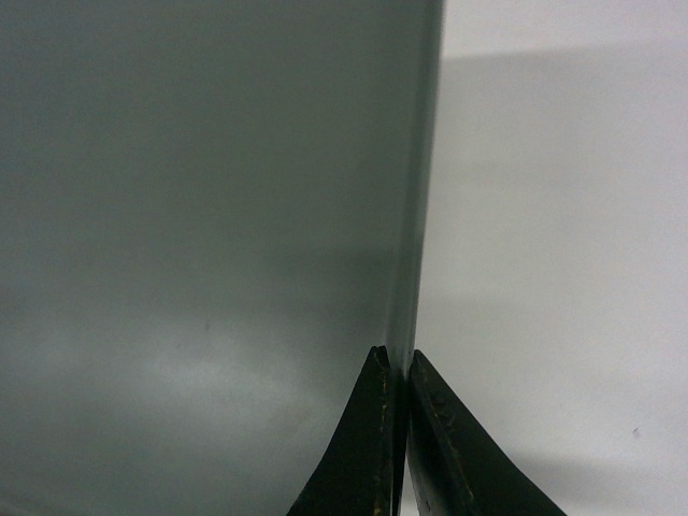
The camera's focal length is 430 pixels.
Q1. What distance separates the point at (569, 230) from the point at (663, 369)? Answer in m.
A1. 0.078 m or so.

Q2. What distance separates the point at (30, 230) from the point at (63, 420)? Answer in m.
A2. 0.064 m or so.

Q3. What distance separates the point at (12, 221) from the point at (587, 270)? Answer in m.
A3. 0.245 m or so.

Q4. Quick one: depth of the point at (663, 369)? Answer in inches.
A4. Around 7.6 in.

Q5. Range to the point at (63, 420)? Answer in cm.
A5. Estimated at 12.3 cm.

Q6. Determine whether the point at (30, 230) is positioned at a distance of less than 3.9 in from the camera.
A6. No

